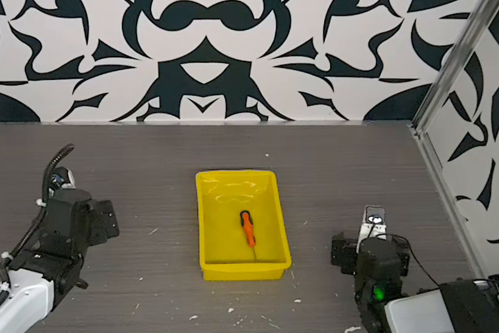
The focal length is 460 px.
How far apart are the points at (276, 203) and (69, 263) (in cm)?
49.9
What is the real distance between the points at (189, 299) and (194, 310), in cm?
2.4
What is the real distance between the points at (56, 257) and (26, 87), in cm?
68.3
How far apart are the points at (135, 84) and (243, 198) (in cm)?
40.1
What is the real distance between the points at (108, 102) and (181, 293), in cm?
56.0
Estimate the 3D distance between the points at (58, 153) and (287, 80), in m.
0.727
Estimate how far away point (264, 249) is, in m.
1.002
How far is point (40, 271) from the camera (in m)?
0.603
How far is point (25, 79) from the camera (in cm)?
117.1
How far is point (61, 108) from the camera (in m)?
1.244
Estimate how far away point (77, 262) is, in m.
0.661
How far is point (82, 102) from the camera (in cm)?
121.8
